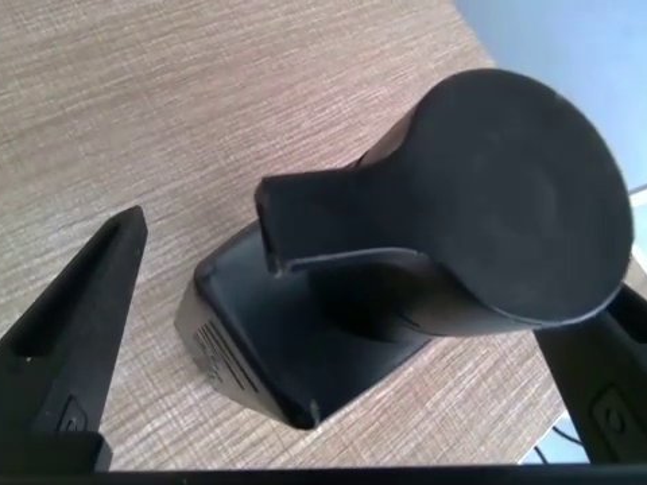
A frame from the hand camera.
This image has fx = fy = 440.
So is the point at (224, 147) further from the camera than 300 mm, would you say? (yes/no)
no
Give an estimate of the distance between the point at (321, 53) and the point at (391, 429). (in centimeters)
17.3 cm
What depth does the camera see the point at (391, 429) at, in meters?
0.179 m
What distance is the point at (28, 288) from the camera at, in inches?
5.6 in
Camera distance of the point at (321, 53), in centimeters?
21.5 cm
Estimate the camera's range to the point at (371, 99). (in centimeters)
21.9 cm
